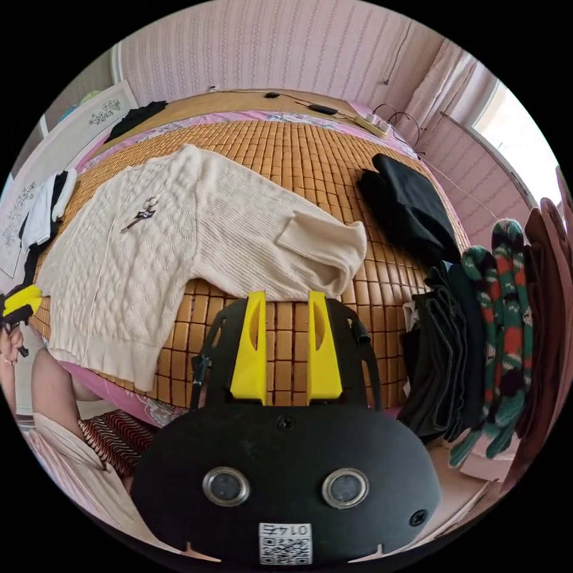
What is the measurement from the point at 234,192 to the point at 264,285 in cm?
22.1

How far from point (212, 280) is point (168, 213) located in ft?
0.646

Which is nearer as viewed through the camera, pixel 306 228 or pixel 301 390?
pixel 301 390

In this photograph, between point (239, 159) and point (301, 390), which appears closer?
point (301, 390)

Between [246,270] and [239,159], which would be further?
[239,159]

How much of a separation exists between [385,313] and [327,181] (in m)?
0.338

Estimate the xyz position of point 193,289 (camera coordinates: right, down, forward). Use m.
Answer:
(-0.150, -0.003, 0.244)

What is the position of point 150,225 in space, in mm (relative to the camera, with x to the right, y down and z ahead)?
(-272, -131, 251)

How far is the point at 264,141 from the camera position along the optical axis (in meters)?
0.403

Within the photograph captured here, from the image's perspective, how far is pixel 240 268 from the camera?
25.5 cm

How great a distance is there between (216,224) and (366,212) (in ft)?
1.074

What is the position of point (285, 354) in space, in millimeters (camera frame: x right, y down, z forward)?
(-2, 92, 233)

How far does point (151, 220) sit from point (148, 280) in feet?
0.458

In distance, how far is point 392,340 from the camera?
25.7 cm

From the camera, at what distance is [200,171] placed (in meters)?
0.318

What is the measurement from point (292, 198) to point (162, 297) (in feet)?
0.996

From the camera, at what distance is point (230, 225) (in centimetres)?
27.5

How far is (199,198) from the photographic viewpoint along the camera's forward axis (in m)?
0.285

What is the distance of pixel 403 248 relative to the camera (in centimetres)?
32.1

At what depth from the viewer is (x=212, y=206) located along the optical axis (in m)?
0.285

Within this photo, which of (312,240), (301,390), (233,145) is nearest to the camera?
(301,390)

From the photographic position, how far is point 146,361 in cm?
18.8

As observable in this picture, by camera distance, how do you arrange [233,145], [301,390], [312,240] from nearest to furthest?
1. [301,390]
2. [312,240]
3. [233,145]
